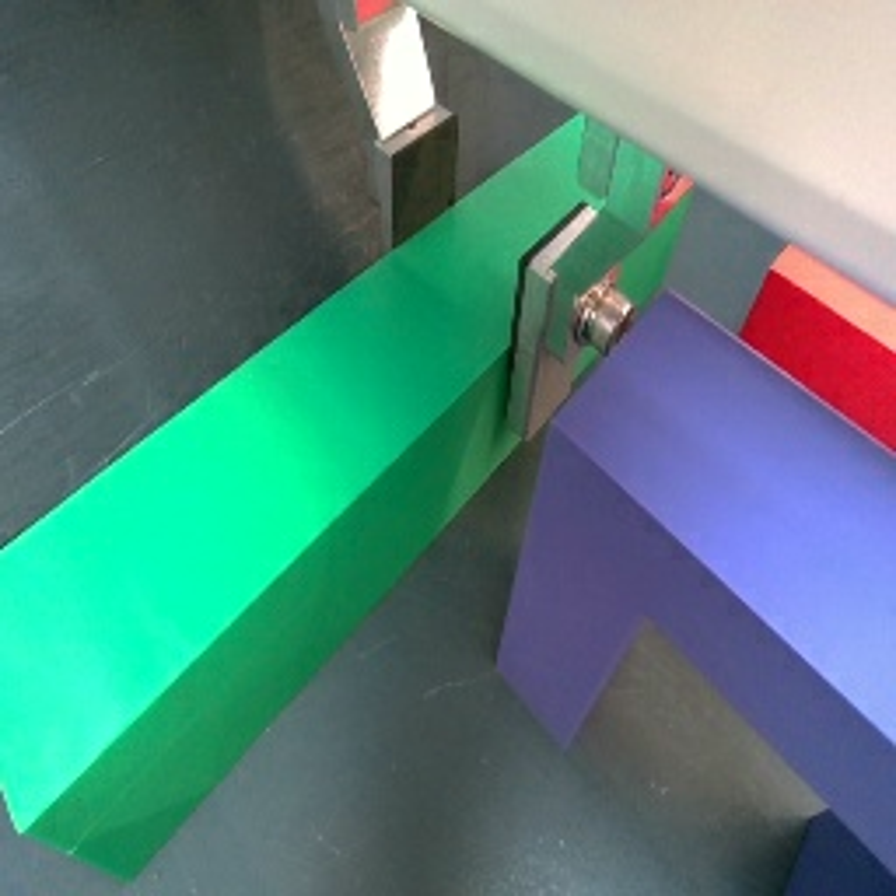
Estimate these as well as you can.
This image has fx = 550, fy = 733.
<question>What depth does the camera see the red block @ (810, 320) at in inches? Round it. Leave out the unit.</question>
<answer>6</answer>
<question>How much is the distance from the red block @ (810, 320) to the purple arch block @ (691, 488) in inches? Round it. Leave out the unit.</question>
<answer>4</answer>
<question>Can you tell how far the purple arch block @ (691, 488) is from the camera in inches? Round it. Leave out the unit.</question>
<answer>3</answer>
